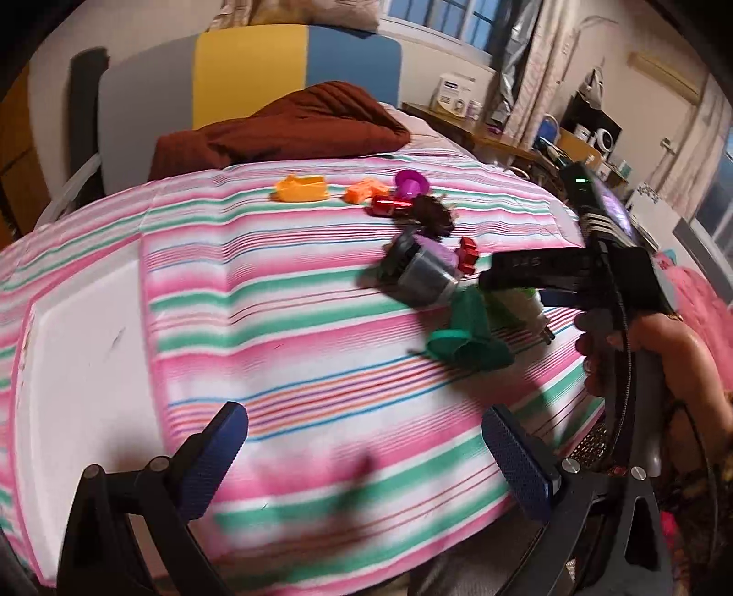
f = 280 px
Q: Find the real distance, not the image one, between the point at (429,372) and the point at (528,499).
A: Roughly 5.8 in in a straight line.
Q: Now determine: the point at (276,228) or the point at (450,533), which is farther from the camera?
A: Farther: the point at (276,228)
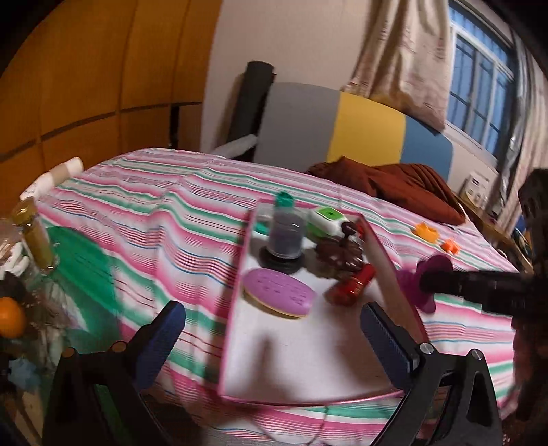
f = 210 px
Q: Find the real distance, not the image one, between the point at (380,378) and the point at (367,202).
A: Roughly 16.6 in in a straight line.
Q: Now determine: the point at (189,238) or the point at (243,318), which is farther from the camera?
A: Farther: the point at (189,238)
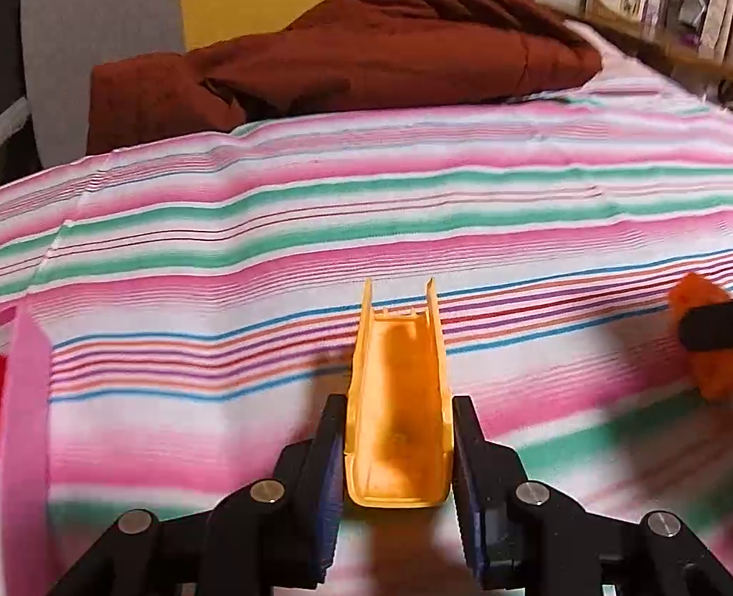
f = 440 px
Q: Find the real distance, not the image one, between the point at (71,102) and the point at (617,17).
A: Roughly 51.9 in in a straight line.
Q: Now determine: the point at (675,144) or the point at (356,257), which is farther from the camera?
A: Farther: the point at (675,144)
